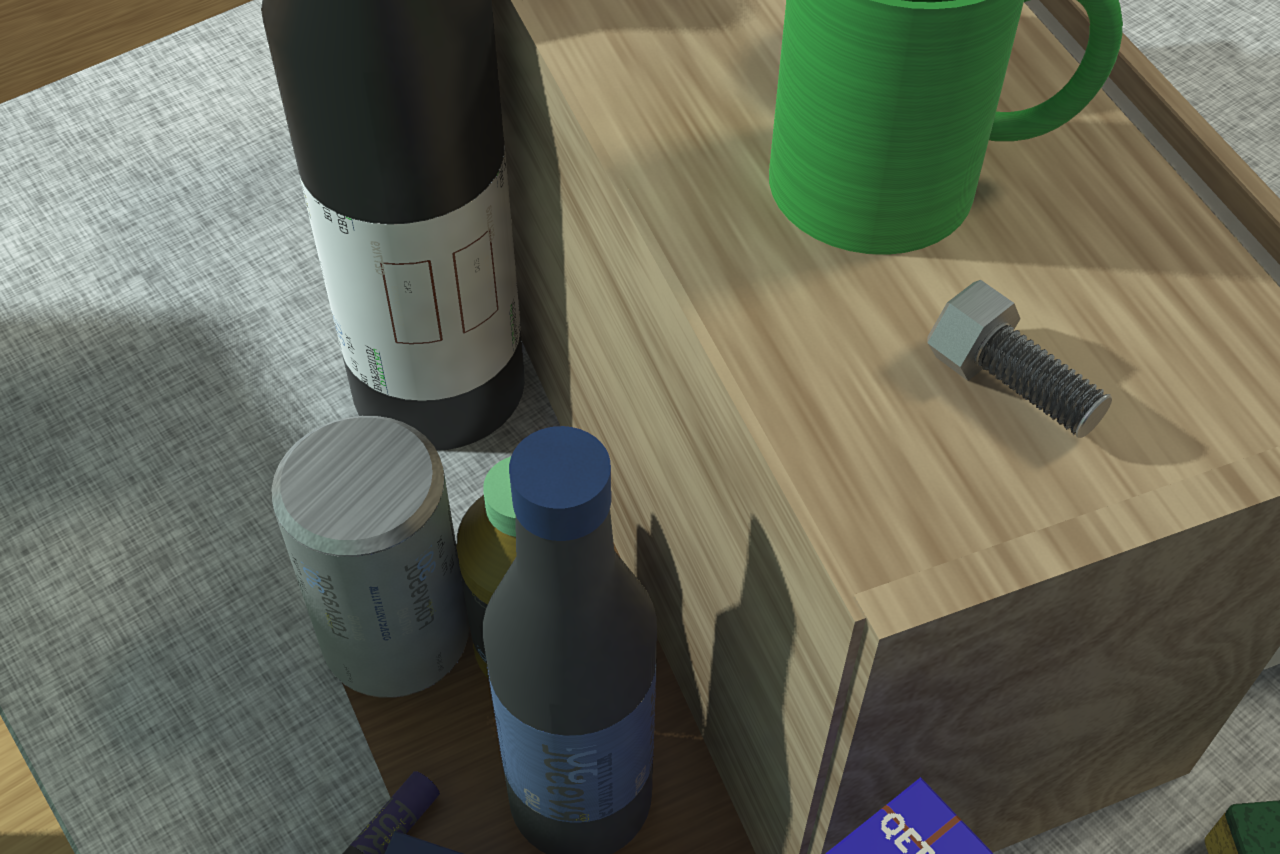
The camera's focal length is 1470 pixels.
Give the depth of the spot at pixel [661, 784] relative to the camera. Roughly is fine.
Answer: approx. 62 cm
Which one's further back, the bottle near [571, 655] or the spot at pixel [1059, 37]?
Answer: the spot at pixel [1059, 37]
Does the can near [374, 553] sit beyond the 30 cm mark from the camera? (yes/no)
Answer: yes
Answer this for the image: the spot at pixel [1207, 139] closer to the camera than the spot at pixel [569, 746]? (yes/no)
Answer: no
depth of the bolt near [1012, 358]
Roughly is fine.
Answer: approx. 44 cm
If I'm looking through this camera, how far away is the spot at pixel [771, 546]? Roughly is fine.
Answer: approx. 45 cm
From where this photo was taken, how far away is the spot at pixel [112, 21]? Roughly is fine.
Answer: approx. 203 cm
The bottle near [571, 655] from the bolt near [1012, 358], distance? Roughly is fine.
Answer: approx. 17 cm
